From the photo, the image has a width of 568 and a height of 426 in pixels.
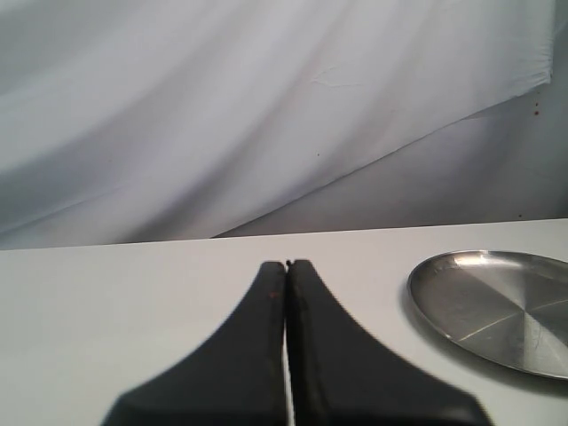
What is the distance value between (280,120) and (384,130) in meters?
0.172

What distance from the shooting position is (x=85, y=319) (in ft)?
1.357

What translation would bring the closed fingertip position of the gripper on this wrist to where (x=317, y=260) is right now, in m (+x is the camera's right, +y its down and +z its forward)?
(0.040, 0.049, 0.404)

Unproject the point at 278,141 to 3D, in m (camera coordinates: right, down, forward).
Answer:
(-0.007, -0.082, 0.693)

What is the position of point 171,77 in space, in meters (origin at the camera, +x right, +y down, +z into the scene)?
(-0.159, -0.166, 0.629)

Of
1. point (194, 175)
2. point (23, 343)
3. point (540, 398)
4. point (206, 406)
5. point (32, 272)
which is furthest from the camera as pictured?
point (194, 175)

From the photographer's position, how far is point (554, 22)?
0.666 m

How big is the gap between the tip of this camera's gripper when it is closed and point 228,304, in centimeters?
33.6

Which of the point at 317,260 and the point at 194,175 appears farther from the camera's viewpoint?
the point at 194,175

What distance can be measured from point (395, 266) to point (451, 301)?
0.289 ft

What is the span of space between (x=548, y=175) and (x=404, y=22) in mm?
373

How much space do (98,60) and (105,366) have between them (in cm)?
42.4

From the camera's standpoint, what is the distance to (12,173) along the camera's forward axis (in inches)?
25.17

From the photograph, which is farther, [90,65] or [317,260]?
[90,65]

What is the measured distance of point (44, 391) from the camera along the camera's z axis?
32.3cm

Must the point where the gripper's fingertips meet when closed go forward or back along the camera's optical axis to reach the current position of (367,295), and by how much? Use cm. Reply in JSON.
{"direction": "forward", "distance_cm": 31.6}

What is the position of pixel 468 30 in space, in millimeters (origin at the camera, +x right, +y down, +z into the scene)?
(279, -244, 662)

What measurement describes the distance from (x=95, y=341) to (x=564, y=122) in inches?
29.64

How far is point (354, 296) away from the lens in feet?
1.420

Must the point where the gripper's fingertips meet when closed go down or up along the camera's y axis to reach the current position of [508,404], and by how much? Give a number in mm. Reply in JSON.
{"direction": "down", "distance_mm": 106}

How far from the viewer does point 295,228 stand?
0.765m

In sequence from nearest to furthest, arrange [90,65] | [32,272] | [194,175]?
[32,272] < [90,65] < [194,175]

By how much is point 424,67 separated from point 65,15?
20.23 inches

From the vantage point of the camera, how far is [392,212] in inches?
30.60

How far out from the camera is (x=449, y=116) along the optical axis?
711 millimetres

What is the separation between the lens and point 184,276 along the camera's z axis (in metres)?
0.484

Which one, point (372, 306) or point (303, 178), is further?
point (303, 178)
